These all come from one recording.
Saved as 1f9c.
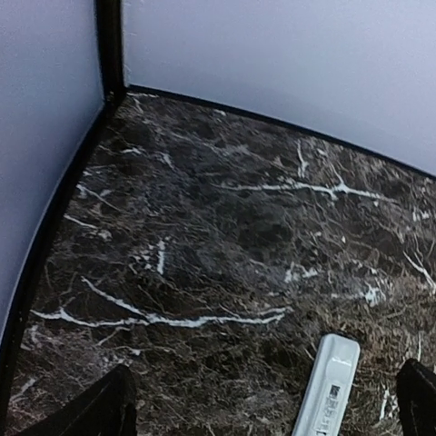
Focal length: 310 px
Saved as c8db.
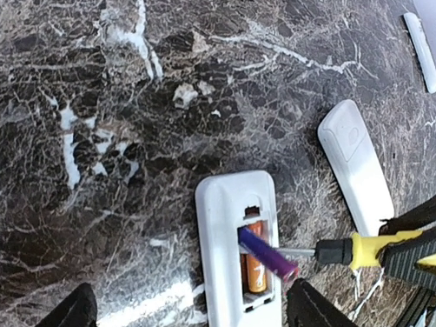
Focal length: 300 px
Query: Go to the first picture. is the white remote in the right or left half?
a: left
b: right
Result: b
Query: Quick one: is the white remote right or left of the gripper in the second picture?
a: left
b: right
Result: b
